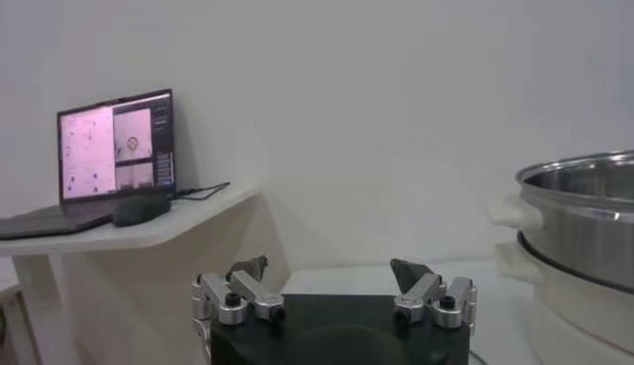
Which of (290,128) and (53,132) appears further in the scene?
(53,132)

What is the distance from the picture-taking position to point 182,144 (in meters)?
0.796

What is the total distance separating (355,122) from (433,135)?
0.163 metres

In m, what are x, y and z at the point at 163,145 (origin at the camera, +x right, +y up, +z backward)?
(-0.359, 0.090, -0.754)

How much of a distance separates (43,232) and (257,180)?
1.307ft

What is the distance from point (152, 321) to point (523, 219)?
960mm

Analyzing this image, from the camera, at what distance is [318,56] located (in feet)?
2.267

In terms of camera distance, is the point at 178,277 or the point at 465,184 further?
the point at 178,277

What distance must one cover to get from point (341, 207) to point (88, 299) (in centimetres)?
80.7

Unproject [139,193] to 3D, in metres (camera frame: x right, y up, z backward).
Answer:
(-0.424, -0.023, -0.765)

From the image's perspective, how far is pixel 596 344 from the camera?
0.289 m

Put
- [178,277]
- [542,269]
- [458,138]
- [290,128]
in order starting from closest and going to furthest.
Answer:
[542,269] → [458,138] → [290,128] → [178,277]

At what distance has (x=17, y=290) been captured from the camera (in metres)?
0.995

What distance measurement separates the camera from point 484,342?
0.442 metres

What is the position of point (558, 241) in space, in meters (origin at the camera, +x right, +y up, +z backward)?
(0.223, -0.053, -0.300)

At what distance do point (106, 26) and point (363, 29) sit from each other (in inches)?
24.68

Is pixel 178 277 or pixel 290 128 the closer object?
pixel 290 128

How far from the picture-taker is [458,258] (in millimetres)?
693

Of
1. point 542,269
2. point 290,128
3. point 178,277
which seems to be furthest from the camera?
point 178,277

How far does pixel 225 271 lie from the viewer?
2.713 feet

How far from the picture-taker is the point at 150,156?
763 millimetres

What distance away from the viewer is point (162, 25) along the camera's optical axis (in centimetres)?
75.6

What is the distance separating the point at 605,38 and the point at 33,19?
50.15 inches
